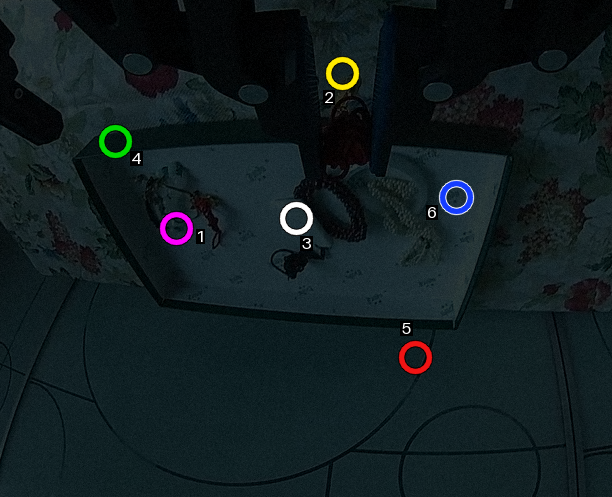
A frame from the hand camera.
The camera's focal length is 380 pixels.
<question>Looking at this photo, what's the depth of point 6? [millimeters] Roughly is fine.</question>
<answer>Around 275 millimeters.</answer>
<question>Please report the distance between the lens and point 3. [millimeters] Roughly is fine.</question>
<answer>The depth is 311 millimeters.</answer>
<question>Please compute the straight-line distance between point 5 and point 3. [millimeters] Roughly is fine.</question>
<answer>It comes to 215 millimeters.</answer>
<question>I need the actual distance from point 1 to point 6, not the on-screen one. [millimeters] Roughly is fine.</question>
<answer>They're about 257 millimeters apart.</answer>
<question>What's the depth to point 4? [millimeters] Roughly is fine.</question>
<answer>Point 4 sits about 269 millimeters away.</answer>
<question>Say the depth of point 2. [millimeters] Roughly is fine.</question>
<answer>The depth is 223 millimeters.</answer>
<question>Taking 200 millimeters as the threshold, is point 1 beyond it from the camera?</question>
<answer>Yes.</answer>
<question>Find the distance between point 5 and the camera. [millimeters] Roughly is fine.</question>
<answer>About 400 millimeters from the camera.</answer>
